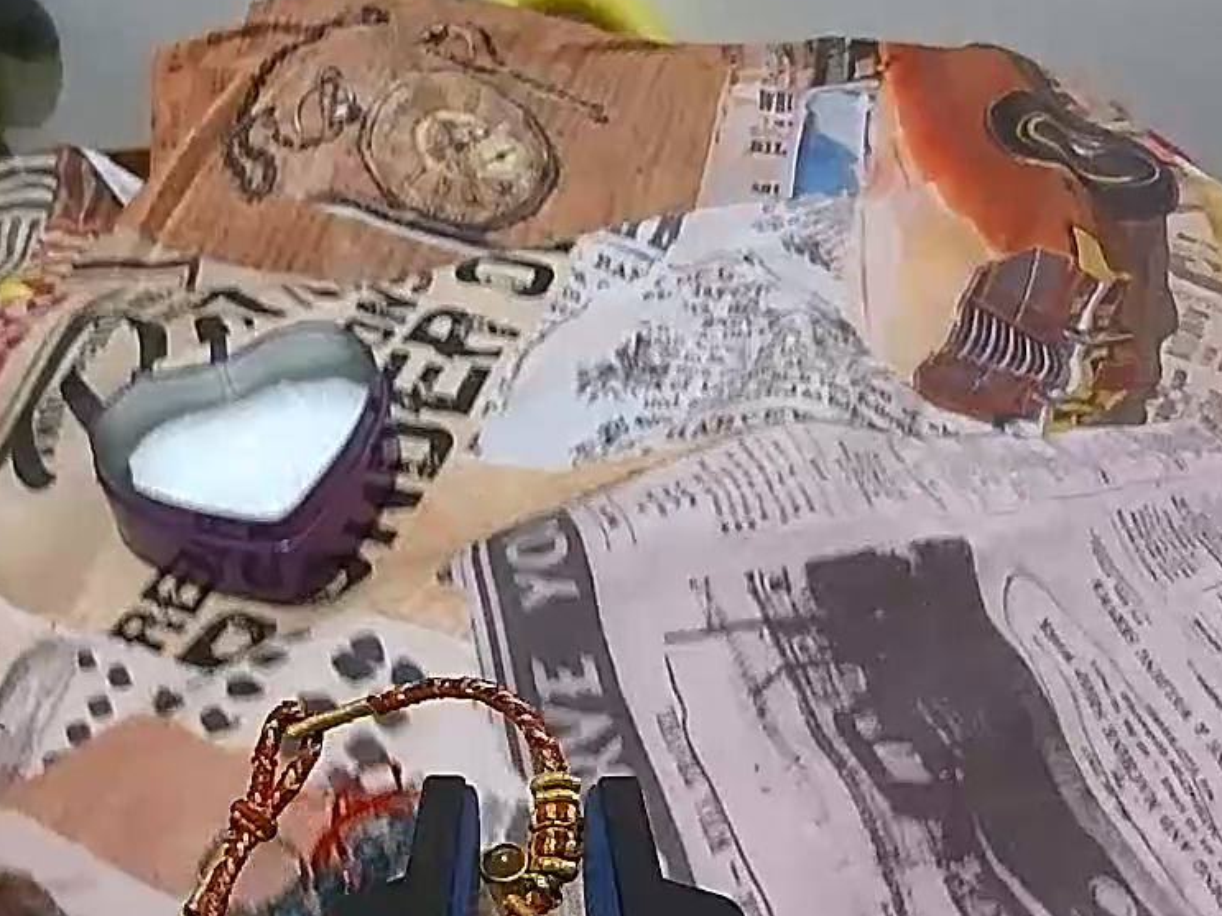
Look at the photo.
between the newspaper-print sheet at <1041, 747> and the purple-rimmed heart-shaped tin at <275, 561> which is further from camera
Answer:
purple-rimmed heart-shaped tin
